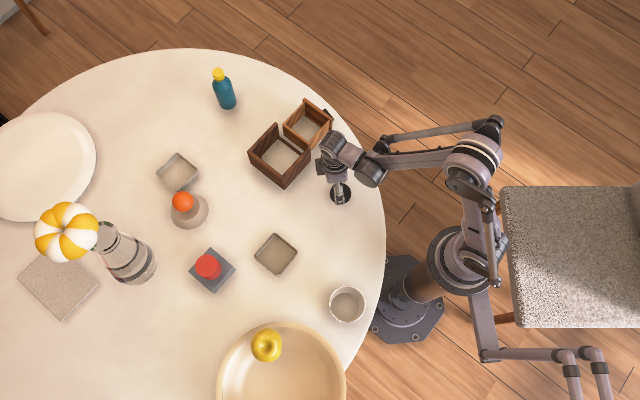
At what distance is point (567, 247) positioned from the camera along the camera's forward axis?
154.2cm

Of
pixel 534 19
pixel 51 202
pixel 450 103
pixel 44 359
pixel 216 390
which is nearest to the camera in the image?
pixel 216 390

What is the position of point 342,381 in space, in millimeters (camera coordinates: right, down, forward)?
(54, 432, 1106)

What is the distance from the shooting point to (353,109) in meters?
2.240

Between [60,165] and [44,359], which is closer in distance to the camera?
[44,359]

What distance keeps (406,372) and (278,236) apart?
96.8cm

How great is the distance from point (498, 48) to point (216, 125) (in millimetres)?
1654

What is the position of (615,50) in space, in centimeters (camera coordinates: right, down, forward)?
(150.5, -76.2, 236.5)

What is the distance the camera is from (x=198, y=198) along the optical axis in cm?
127.6

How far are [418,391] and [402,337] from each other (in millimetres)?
219

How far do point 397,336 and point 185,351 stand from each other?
38.05 inches

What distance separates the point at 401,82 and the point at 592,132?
3.082 ft

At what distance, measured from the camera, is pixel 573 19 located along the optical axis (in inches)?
95.30

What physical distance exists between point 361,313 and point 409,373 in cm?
88.5

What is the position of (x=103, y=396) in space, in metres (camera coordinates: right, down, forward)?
(-0.535, 0.486, 1.147)

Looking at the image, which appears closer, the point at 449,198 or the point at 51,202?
the point at 51,202

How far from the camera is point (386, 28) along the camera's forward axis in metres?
2.387

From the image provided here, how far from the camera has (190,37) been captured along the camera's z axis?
92.67 inches

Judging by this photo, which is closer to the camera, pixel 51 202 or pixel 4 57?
pixel 51 202

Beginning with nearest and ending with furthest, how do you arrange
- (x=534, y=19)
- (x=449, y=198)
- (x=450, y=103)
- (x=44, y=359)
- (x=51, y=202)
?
(x=44, y=359), (x=51, y=202), (x=449, y=198), (x=450, y=103), (x=534, y=19)

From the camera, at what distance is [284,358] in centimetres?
117.8

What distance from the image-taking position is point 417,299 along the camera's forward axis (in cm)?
147.9

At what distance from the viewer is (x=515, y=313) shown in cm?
150.3
